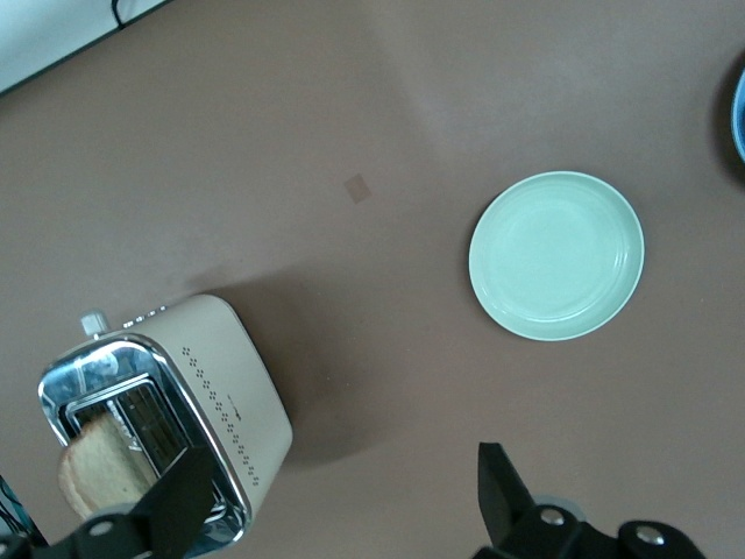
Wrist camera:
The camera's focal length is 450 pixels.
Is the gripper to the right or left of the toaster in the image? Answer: right
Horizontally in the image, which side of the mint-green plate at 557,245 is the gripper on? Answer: left
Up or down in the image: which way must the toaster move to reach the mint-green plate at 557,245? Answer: up
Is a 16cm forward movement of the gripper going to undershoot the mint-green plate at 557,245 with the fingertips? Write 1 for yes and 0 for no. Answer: 1
